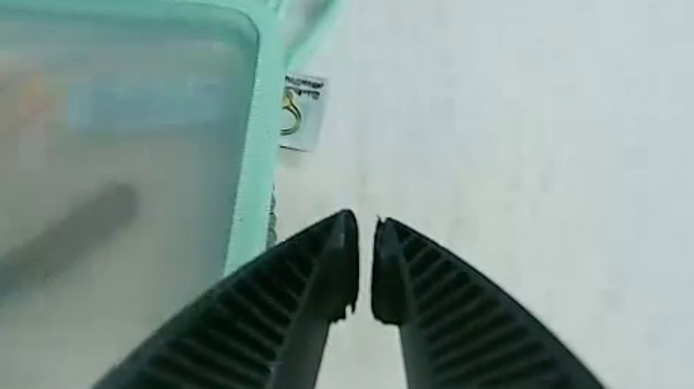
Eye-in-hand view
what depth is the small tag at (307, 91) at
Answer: roughly 27.3 cm
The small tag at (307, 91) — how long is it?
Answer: roughly 3.1 cm
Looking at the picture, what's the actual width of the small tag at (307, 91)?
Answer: roughly 1.6 cm
